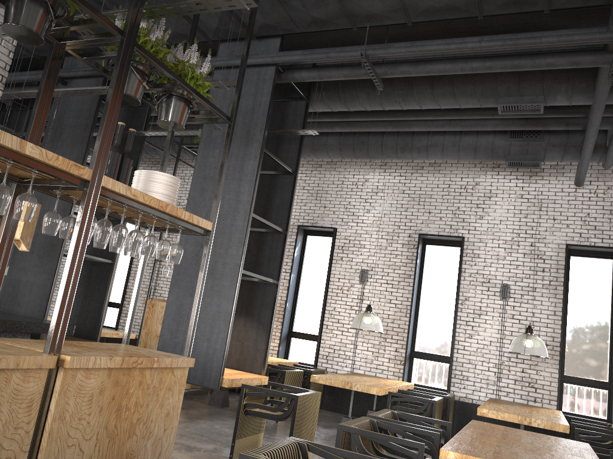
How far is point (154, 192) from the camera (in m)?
3.841
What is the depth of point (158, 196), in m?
3.839
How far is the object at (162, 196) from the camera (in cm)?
385.4
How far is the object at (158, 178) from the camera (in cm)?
388.0
